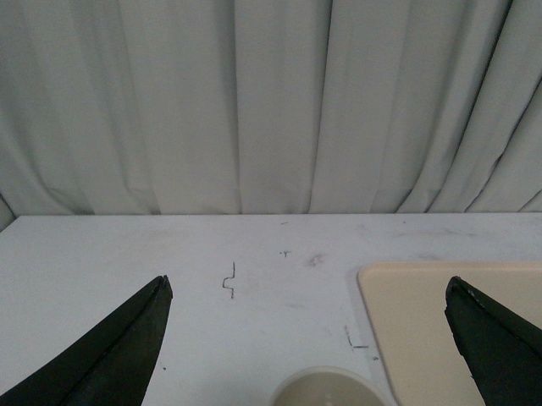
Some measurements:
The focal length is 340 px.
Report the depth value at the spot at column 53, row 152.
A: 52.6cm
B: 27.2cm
A
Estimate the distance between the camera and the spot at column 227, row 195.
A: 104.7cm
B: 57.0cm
B
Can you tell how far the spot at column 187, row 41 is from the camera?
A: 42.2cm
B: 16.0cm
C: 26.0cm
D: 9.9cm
A
